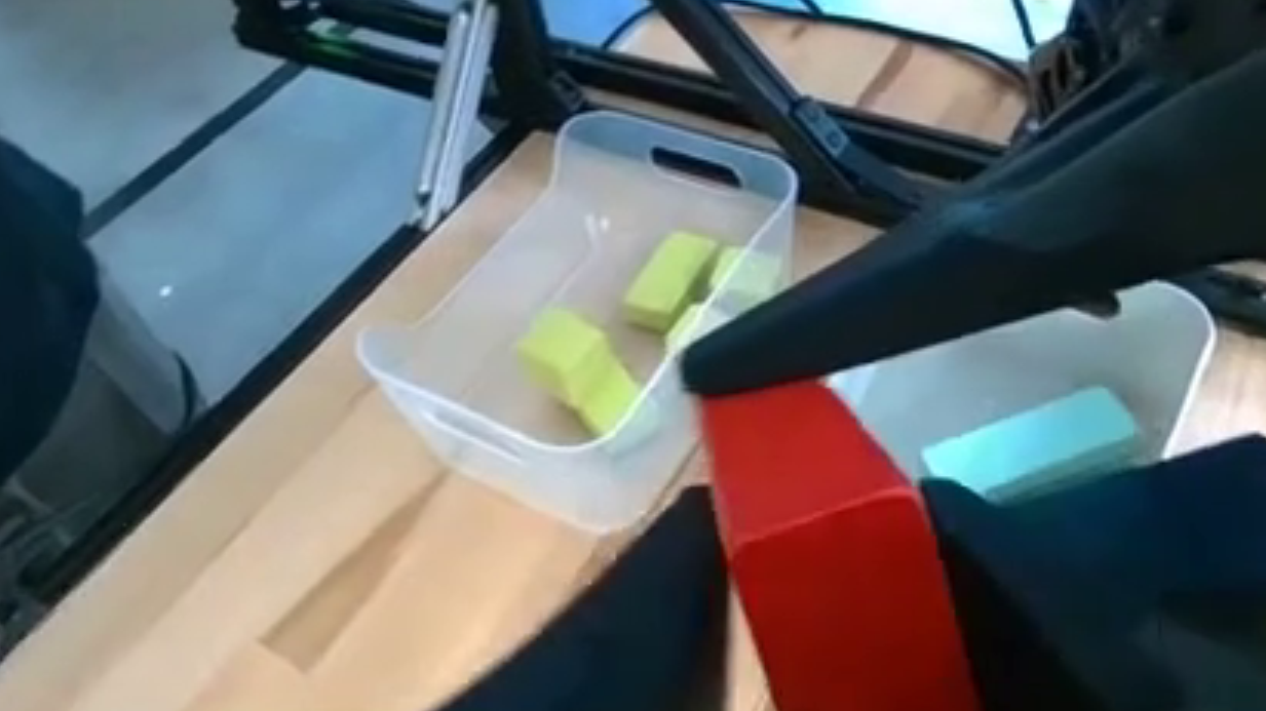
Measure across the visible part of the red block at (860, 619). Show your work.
Physical size: about 1.4 cm
Endpoints: (760, 646), (947, 596)
Size in pixels = sqrt((947 - 760)^2 + (646 - 596)^2) = 194 px
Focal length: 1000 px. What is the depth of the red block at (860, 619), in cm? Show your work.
Depth = focal length * physical size / size in pixels = 1000 * 1.4 / 194 = 7.2 cm
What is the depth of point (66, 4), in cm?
262.8
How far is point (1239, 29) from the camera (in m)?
0.092
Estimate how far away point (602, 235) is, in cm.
59.3
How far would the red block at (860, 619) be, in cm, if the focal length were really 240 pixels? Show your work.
Depth = focal length * physical size / size in pixels = 240 * 1.4 / 194 = 1.7 cm
